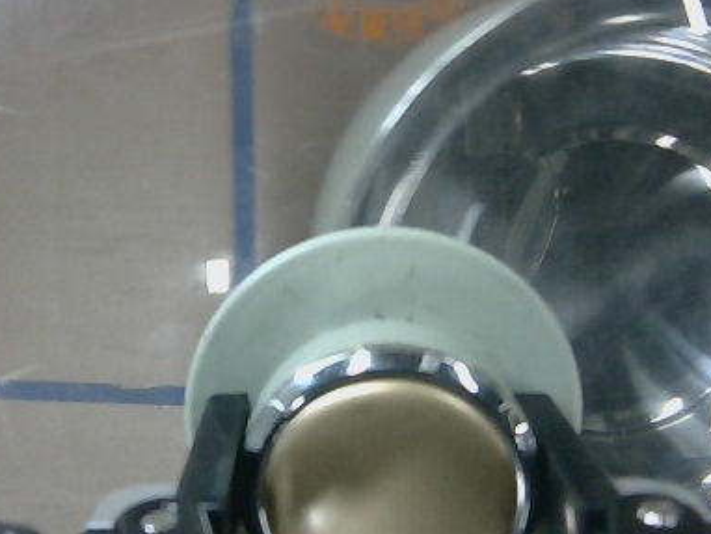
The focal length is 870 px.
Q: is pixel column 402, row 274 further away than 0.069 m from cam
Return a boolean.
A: true
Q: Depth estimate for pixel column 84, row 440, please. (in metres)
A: 0.414 m
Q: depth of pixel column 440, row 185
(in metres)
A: 0.223 m
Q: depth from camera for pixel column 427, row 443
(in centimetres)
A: 12.7 cm
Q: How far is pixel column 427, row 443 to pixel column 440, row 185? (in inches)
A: 4.2 in
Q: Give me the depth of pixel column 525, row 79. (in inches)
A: 8.6 in
